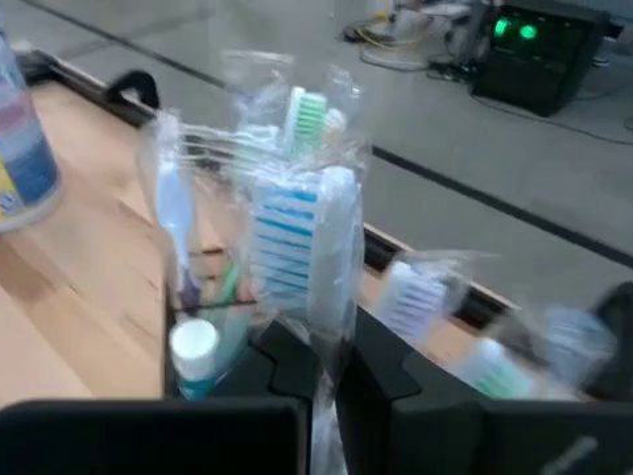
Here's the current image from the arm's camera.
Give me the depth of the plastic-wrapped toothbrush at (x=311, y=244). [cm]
Maybe 7.8 cm.
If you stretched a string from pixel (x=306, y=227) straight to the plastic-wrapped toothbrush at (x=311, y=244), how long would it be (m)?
Approximately 0.003 m.
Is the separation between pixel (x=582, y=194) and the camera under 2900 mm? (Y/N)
Y
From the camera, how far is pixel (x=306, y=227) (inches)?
The camera is 3.1 in from pixel (x=306, y=227).
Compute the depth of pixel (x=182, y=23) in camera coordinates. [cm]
I'd estimate 328.6 cm.
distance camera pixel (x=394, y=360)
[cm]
I'd say 7.1 cm.
